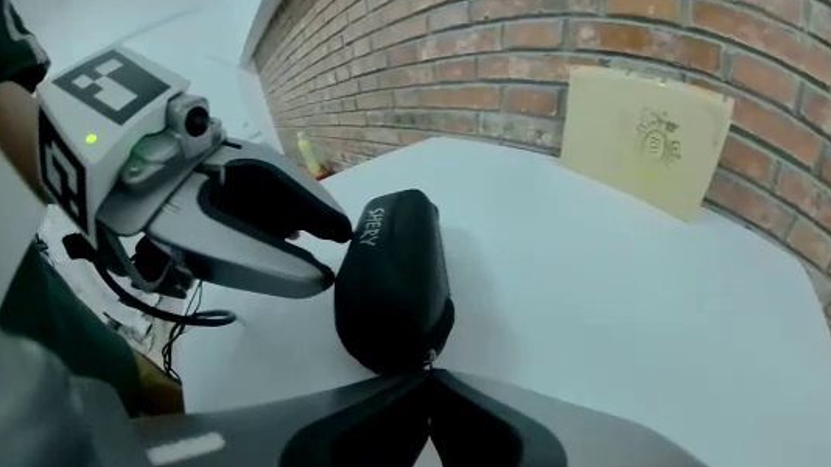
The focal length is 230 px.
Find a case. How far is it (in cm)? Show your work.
Pixel: (392, 277)
Edge pixels: (334, 293), (446, 275)
Span in the image = sqrt((446 - 334)^2 + (293 - 275)^2) = 113 px
Real span ≈ 6.5 cm
Distance = focal length * real span / span in the image = 230 * 6.5 / 113 = 13.2 cm
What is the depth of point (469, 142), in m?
0.510
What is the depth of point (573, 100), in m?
0.287
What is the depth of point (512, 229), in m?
0.252
